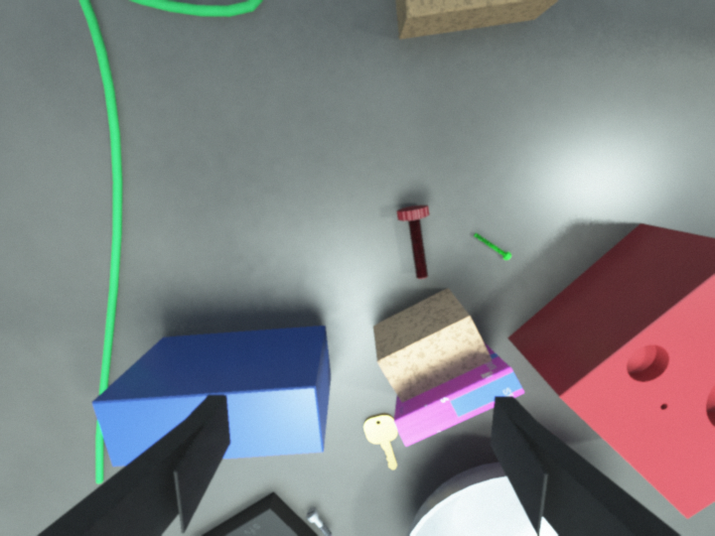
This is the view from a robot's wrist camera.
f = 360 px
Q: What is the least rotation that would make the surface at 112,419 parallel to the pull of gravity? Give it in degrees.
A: approximately 90°
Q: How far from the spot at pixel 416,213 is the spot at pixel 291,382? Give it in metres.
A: approximately 0.115 meters
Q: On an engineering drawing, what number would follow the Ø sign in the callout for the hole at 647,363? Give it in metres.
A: approximately 0.021 meters
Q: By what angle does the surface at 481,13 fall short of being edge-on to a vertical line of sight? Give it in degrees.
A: approximately 0°
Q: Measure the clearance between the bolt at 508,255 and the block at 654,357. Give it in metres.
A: approximately 0.045 meters
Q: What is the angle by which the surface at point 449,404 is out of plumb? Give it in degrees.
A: approximately 71°
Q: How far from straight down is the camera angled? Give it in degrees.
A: approximately 16°
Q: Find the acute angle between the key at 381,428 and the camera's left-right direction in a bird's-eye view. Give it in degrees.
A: approximately 74°
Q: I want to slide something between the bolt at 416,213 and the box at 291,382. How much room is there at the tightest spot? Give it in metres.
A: approximately 0.069 meters
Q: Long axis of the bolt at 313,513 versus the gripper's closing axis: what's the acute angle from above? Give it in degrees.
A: approximately 59°
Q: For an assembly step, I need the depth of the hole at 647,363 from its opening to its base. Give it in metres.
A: approximately 0.008 meters
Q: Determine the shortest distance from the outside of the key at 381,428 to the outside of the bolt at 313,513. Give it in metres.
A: approximately 0.070 meters
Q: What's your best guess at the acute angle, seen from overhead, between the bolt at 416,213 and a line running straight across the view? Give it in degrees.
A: approximately 79°
